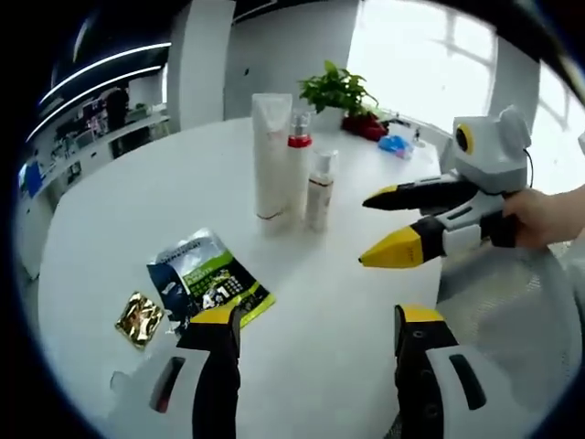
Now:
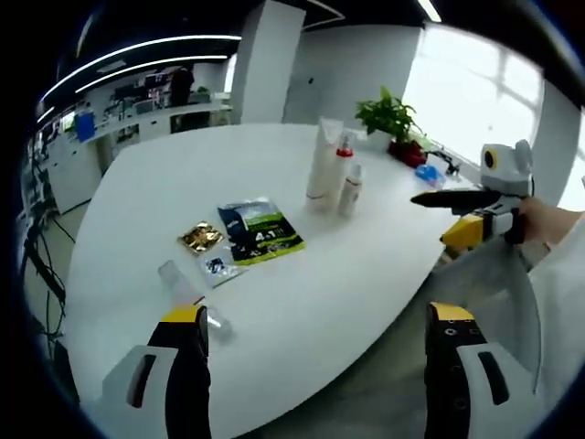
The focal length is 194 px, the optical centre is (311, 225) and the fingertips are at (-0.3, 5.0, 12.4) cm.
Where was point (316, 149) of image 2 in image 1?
[256, 144]
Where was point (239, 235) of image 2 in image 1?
[180, 306]
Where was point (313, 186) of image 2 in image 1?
[263, 201]
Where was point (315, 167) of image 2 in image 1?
[260, 173]
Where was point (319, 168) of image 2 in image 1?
[266, 173]
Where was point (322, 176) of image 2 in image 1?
[273, 182]
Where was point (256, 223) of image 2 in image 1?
[198, 279]
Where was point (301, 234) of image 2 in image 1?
[263, 282]
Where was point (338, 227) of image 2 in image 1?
[310, 249]
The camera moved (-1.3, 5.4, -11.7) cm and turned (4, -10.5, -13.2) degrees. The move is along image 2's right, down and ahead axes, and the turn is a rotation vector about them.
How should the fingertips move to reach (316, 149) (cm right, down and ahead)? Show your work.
In image 1: (256, 144)
Lens distortion: small
Without the rotation = (256, 144) rotated by (-4, 10.5, 13.2) degrees = (311, 155)
Parallax in y = 155 - 149 = 6 px, too small to triangulate
Depth by eye ≈ 31.8 cm
Right of the camera ≈ 0.9 cm
Down from the camera ≈ -13.1 cm
Offset = (right, down, depth) - fingertips = (0.9, -13.1, 31.8) - (-0.3, 5.0, 12.4) = (1.2, -18.1, 19.4) cm
Would closing now pinch that exact spot? no
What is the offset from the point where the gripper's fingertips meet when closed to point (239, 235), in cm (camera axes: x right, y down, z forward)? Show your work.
In image 1: (180, 306)
Lens distortion: too large to triangulate
Depth by eye ≈ 30.3 cm
Right of the camera ≈ -11.9 cm
Down from the camera ≈ 1.7 cm
Offset = (right, down, depth) - fingertips = (-11.9, 1.7, 30.3) - (-0.3, 5.0, 12.4) = (-11.6, -3.3, 17.9) cm
Would closing now pinch that exact spot? no
